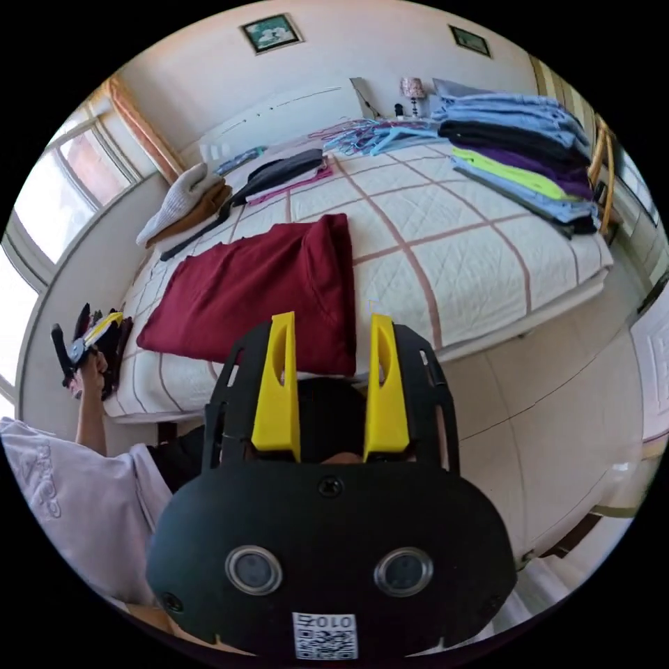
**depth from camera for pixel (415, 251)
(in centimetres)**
around 27.6 centimetres

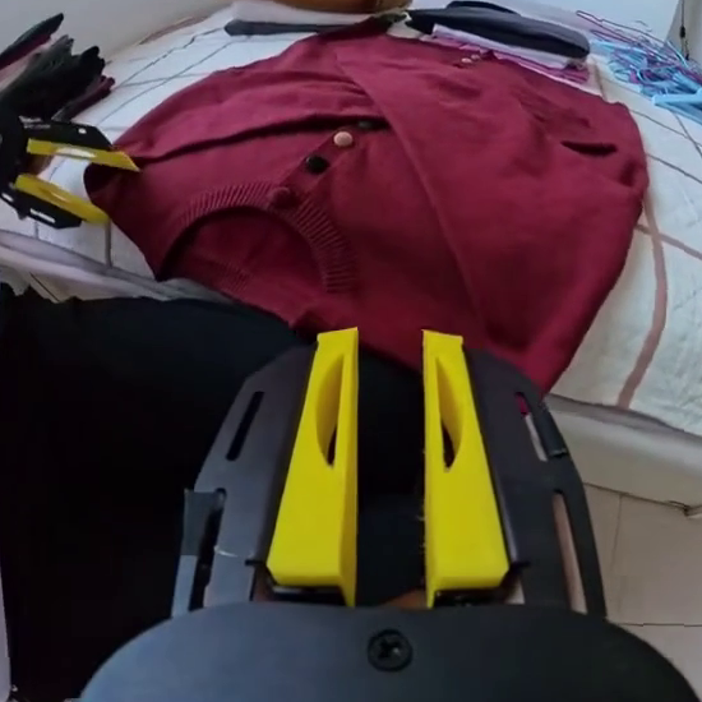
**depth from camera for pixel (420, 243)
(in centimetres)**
around 26.5 centimetres

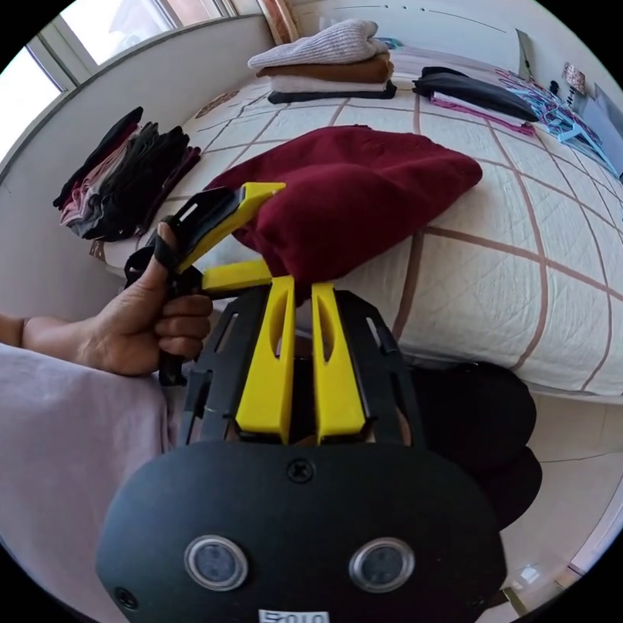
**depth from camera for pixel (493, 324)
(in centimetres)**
around 21.0 centimetres

